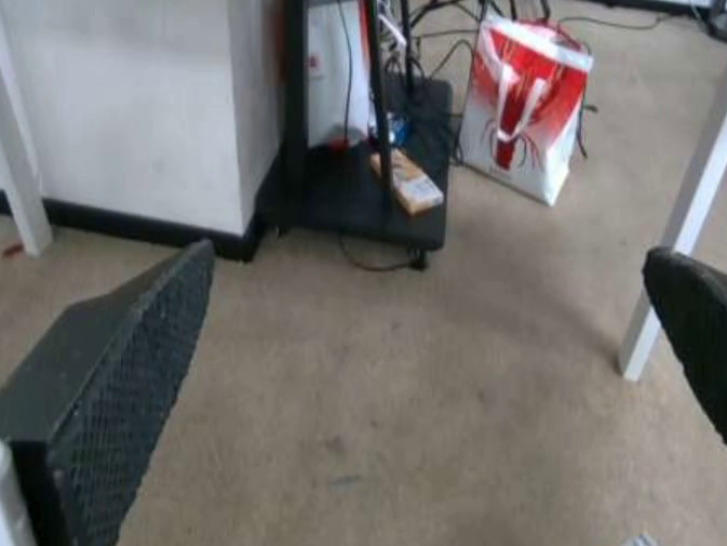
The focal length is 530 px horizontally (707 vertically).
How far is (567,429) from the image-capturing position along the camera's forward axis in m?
0.907

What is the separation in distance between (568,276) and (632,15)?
1.941m

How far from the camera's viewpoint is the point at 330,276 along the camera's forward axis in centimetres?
112.1

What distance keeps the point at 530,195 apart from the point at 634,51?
127.5 centimetres

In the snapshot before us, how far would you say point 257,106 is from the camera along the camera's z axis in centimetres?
108.4

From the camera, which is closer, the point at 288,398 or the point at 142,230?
the point at 288,398

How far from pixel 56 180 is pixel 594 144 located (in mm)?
1475

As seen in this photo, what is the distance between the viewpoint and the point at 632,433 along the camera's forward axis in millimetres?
904

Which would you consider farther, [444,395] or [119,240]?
[119,240]

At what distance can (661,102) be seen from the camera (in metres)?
1.894

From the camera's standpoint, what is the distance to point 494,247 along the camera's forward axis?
1.227m

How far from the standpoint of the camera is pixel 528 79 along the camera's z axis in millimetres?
1255

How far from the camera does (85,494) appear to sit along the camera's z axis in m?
0.071

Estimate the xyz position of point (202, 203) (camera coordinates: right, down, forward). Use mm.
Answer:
(-327, -106, 1083)

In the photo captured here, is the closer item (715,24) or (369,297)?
(369,297)

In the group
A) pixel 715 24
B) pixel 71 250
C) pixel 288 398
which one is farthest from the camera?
pixel 715 24

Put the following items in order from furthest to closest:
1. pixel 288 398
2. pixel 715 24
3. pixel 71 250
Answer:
pixel 715 24 → pixel 71 250 → pixel 288 398

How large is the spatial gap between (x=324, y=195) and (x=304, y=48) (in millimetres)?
255

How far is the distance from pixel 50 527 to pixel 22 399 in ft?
0.042

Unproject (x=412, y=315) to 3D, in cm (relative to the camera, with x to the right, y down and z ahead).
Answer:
(10.0, 6.4, 106.2)

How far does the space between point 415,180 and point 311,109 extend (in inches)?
10.28

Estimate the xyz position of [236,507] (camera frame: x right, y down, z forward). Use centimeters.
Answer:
(-18.3, 25.4, 78.1)

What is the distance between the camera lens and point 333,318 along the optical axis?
104.1 centimetres
